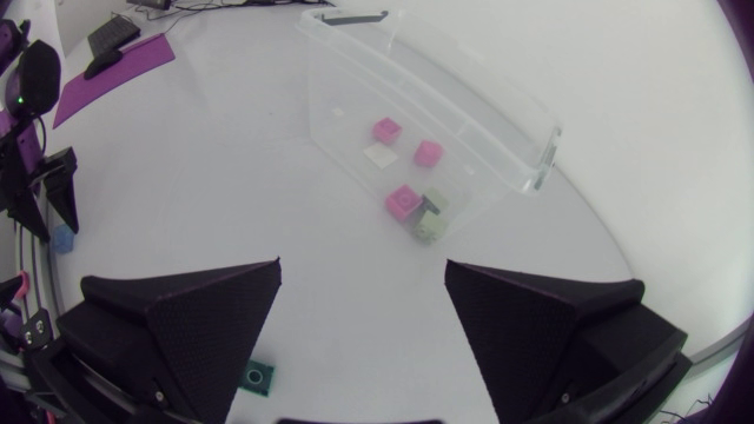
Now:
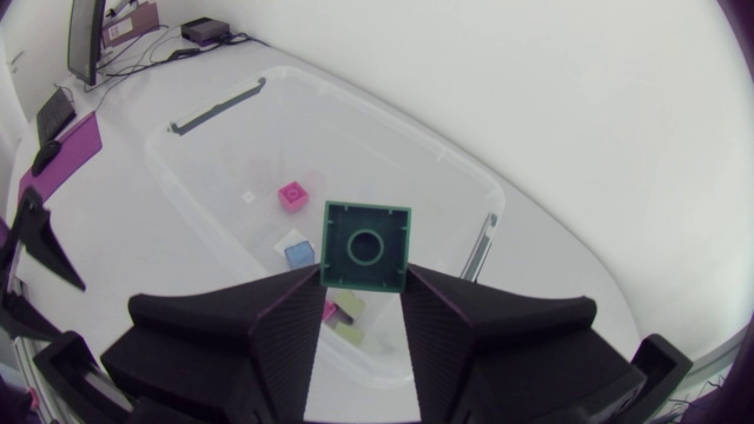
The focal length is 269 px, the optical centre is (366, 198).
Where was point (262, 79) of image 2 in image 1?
[384, 12]
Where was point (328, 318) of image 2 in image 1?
[413, 210]
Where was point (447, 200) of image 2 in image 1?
[521, 124]
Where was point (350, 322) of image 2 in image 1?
[437, 212]
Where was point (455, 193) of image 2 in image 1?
[528, 118]
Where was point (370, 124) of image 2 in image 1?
[470, 60]
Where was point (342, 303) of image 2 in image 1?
[429, 196]
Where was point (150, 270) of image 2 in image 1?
[228, 154]
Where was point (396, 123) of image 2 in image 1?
[490, 62]
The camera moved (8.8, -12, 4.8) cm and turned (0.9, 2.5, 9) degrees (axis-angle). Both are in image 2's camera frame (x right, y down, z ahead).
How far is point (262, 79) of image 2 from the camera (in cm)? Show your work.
Match in image 1: (384, 12)
Lens distortion: too large to triangulate
Estimated depth: about 26.4 cm
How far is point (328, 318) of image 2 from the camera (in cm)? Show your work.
Match in image 1: (413, 210)
Lens distortion: too large to triangulate
Estimated depth: about 26.3 cm
